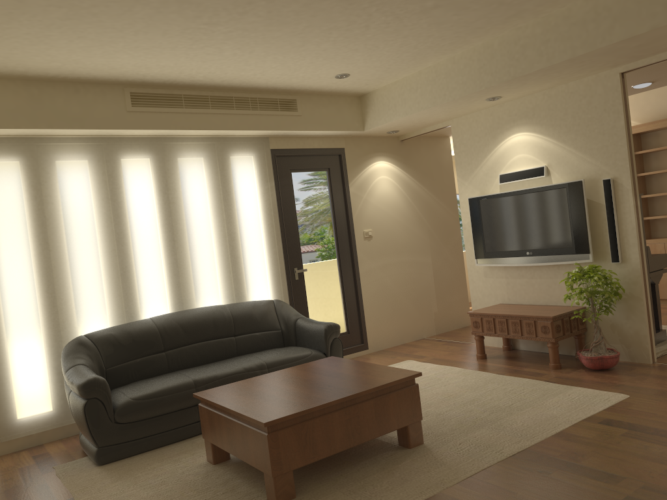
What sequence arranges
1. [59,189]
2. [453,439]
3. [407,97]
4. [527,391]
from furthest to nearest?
1. [407,97]
2. [59,189]
3. [527,391]
4. [453,439]

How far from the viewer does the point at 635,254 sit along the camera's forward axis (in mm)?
5054

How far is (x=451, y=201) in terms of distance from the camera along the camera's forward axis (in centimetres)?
784

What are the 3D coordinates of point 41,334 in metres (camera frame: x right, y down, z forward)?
(-2.47, 0.71, 4.89)

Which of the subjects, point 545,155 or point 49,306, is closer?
point 49,306

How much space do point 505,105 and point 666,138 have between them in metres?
3.26

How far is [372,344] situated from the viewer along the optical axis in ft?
22.8

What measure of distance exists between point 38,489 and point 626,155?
526 centimetres

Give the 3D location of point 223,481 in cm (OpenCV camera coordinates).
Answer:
(-69, 145, 363)

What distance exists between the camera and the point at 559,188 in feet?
17.9

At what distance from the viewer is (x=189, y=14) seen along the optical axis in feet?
12.4

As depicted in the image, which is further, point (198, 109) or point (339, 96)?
point (339, 96)

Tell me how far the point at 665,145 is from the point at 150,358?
7091 millimetres

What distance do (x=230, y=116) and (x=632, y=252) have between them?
3.92 m

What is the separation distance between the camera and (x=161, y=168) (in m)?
5.55

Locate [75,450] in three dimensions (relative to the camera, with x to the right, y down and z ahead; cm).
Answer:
(-205, 160, 459)

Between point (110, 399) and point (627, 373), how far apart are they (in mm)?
4156

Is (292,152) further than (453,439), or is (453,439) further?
(292,152)

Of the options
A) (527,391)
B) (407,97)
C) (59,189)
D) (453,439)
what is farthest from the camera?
(407,97)

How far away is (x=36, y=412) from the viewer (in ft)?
15.9

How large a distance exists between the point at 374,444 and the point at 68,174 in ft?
11.4

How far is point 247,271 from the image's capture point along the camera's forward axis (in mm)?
6024

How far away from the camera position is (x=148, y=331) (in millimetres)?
5026
